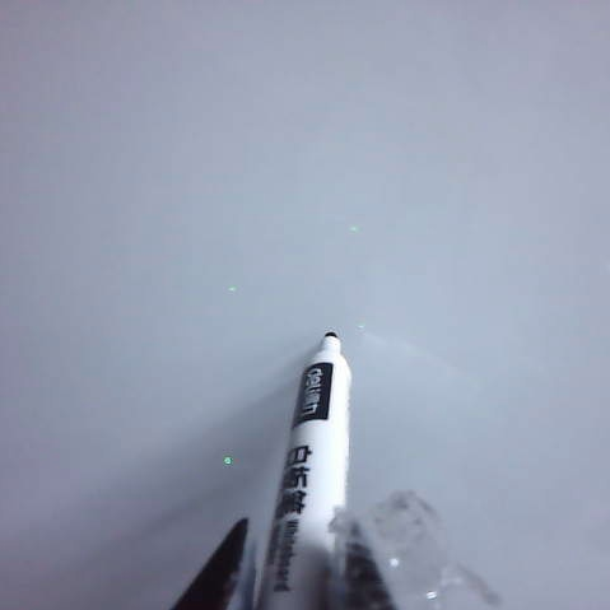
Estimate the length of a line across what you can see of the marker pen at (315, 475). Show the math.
Actual span ≈ 1.3 cm
Edges: (283, 469), (345, 481)
Span in pixels = √((345 − 283)² + (481 − 469)²) = 63 px
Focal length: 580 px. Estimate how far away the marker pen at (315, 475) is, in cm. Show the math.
Distance = focal length × actual span / span in pixels = 580 × 1.3 / 63 = 12.0 cm
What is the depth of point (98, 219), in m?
0.207
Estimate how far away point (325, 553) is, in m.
0.093
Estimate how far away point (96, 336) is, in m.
0.214
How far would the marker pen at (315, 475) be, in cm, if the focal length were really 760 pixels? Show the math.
Distance = focal length × actual span / span in pixels = 760 × 1.3 / 63 = 15.7 cm
